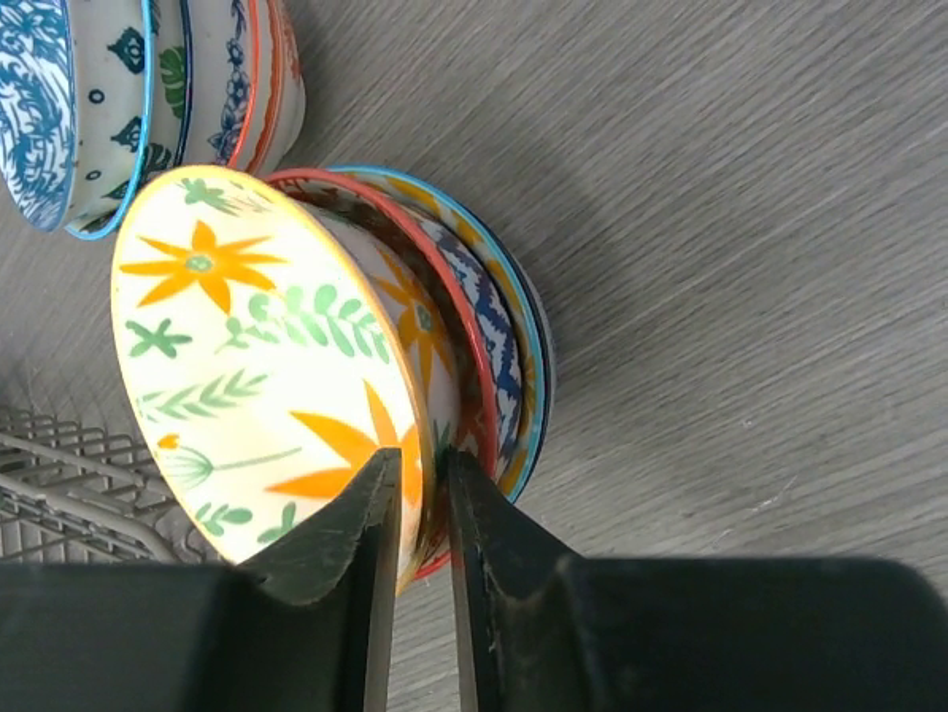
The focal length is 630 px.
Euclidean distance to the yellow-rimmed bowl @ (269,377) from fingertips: 71 mm.
